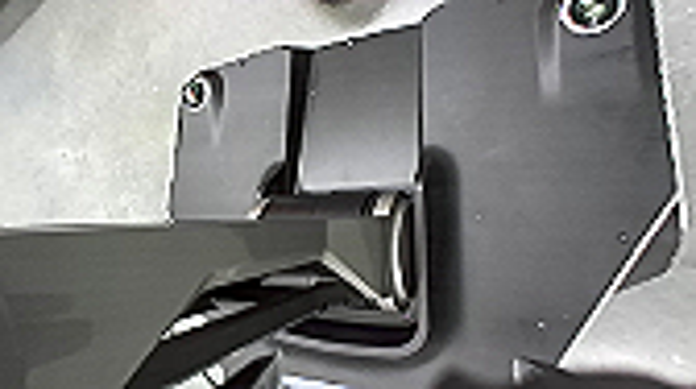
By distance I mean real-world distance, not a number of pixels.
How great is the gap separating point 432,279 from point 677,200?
0.745 ft

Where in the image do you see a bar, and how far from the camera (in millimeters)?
(209, 258), 183 millimeters

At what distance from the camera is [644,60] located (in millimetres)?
355

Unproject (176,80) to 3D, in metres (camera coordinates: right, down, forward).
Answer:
(-0.470, -0.314, 1.029)

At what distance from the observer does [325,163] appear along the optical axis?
53.2cm

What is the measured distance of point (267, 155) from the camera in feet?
1.756

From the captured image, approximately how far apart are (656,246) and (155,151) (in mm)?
1107

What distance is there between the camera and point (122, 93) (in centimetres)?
112.9

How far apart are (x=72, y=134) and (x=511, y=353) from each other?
142.1cm

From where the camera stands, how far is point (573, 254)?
35.3 cm

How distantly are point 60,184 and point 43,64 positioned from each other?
1.465 feet

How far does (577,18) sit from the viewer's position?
37.8 centimetres

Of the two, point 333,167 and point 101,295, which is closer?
point 101,295

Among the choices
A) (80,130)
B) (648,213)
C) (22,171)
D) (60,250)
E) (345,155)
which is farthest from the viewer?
(22,171)

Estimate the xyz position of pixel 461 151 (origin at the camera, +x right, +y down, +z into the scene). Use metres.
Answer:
(0.126, -0.048, 0.411)

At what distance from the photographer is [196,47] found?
99.8 centimetres

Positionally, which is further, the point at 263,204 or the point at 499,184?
the point at 263,204

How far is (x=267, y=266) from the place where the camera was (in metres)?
0.217
